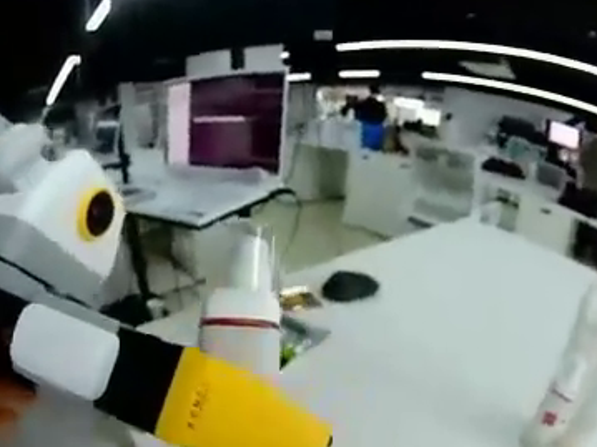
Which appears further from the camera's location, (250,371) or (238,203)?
(238,203)

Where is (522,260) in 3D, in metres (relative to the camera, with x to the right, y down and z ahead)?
(0.602, 0.057, 0.806)

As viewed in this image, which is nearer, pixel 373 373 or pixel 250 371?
pixel 250 371

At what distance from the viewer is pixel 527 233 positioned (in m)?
2.04

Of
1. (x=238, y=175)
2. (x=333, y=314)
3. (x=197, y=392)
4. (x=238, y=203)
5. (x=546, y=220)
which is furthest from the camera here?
(x=546, y=220)

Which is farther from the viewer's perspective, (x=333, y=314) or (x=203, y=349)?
(x=333, y=314)

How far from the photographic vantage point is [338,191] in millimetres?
3852

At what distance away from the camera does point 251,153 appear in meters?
0.73

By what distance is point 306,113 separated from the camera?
517.1 centimetres

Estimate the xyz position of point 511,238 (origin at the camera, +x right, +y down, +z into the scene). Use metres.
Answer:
(0.678, 0.005, 0.982)

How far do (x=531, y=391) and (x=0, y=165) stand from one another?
55.0cm

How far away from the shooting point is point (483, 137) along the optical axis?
479.6 cm

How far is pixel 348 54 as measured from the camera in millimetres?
5036

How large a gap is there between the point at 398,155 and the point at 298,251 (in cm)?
110.0

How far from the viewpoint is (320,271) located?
25.48 inches

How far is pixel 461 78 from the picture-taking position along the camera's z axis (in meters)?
4.67

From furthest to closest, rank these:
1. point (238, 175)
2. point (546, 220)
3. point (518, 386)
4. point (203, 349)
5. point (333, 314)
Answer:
point (546, 220)
point (238, 175)
point (333, 314)
point (518, 386)
point (203, 349)

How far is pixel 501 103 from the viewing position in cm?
447.5

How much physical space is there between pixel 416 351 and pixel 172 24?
784 millimetres

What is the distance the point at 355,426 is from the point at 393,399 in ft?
0.20

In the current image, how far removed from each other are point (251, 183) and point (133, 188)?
0.26m

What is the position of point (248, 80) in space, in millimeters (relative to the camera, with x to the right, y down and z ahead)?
(-93, -306, 696)

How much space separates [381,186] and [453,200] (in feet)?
3.00
